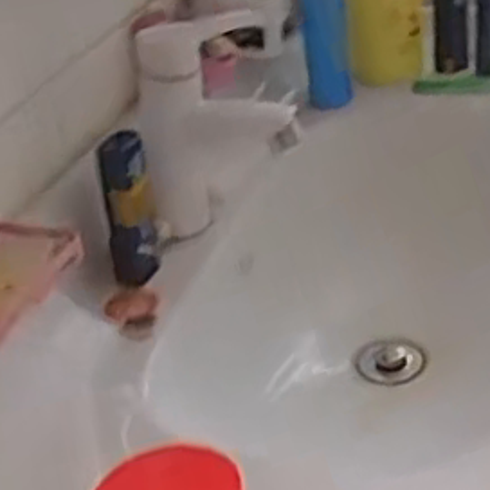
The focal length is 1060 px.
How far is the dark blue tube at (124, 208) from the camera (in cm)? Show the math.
Edges: (117, 130), (140, 288)
Physical size ≈ 12.6 cm
Size in the image = √((140 - 117)² + (288 - 130)²) = 160 px
Distance = focal length × physical size / size in the image = 1060 × 12.6 / 160 = 83.5 cm
